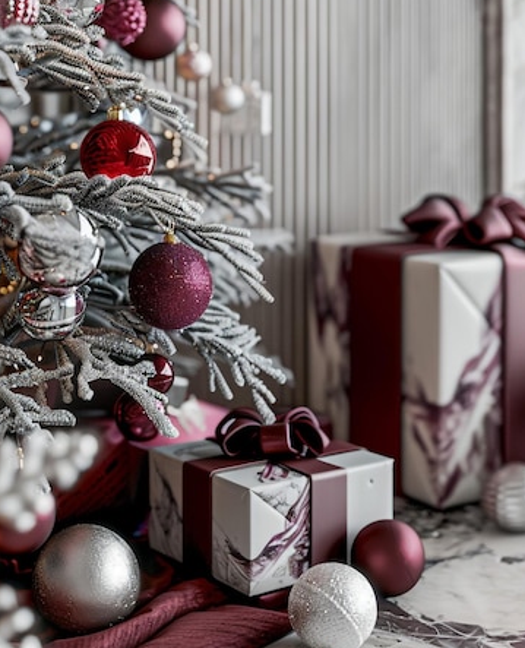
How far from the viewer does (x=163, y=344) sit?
43.4 inches

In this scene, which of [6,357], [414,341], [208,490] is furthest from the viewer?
[414,341]

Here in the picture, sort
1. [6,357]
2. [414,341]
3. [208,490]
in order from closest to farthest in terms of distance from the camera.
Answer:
1. [6,357]
2. [208,490]
3. [414,341]

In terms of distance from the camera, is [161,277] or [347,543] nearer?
[161,277]

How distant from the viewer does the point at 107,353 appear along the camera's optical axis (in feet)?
3.50

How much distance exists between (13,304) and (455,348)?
63 centimetres

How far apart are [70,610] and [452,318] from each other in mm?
647

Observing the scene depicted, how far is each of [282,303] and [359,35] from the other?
18.3 inches

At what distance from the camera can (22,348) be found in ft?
3.59

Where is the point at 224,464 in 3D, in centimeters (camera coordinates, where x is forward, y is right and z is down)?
(118, -4, 15)

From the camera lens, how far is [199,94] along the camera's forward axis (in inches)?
63.4

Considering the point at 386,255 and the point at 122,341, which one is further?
the point at 386,255

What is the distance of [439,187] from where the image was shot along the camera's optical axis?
194 centimetres

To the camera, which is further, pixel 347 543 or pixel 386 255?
pixel 386 255

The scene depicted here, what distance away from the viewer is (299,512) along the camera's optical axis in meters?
1.14

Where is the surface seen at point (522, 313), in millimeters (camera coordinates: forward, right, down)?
(1502, 356, -14)

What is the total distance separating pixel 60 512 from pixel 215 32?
0.76 metres

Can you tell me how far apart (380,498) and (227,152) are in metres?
0.64

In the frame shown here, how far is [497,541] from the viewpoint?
138 cm

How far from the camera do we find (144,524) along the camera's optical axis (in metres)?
1.33

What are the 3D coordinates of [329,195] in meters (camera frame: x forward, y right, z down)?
(1.77, 0.11, -0.21)

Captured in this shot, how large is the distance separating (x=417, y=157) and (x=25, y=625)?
1.40m

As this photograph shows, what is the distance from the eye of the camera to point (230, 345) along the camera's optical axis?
3.63ft
